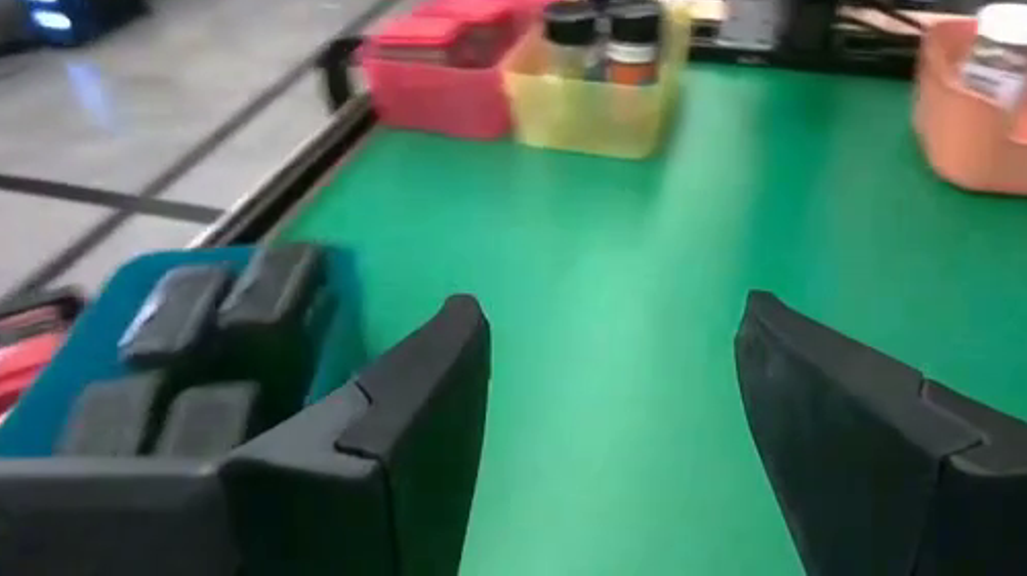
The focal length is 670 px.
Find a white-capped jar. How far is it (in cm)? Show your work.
Position in the image: (1015, 25)
Edges: (979, 92), (1025, 5)
Span in pixels = √((1025 - 979)² + (92 - 5)²) = 98 px
Physical span ≈ 6.3 cm
Distance = focal length · physical span / span in pixels = 670 · 6.3 / 98 = 43.1 cm
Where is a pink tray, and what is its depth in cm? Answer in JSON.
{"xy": [1001, 152], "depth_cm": 45.0}
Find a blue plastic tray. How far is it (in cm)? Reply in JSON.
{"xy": [85, 363], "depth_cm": 31.5}
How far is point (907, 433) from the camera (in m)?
0.06
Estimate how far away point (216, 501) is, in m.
0.04
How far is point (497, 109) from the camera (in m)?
0.54
